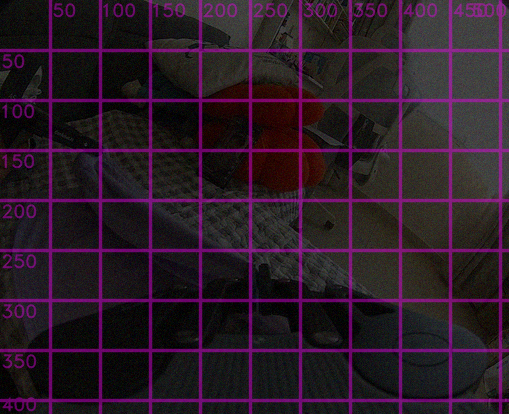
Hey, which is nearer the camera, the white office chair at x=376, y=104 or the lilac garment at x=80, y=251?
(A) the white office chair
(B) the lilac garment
B

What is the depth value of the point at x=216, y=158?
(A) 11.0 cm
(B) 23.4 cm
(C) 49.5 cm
C

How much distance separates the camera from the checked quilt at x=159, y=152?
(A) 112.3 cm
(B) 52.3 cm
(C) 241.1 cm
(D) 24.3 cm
B

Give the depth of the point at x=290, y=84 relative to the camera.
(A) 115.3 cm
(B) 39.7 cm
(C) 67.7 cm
C

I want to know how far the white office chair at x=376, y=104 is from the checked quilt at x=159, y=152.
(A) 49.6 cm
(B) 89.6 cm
B

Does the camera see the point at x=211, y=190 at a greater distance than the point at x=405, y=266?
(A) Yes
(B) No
B

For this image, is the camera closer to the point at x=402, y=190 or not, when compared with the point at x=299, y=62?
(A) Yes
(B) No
B

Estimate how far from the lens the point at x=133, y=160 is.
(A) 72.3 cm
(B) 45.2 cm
B

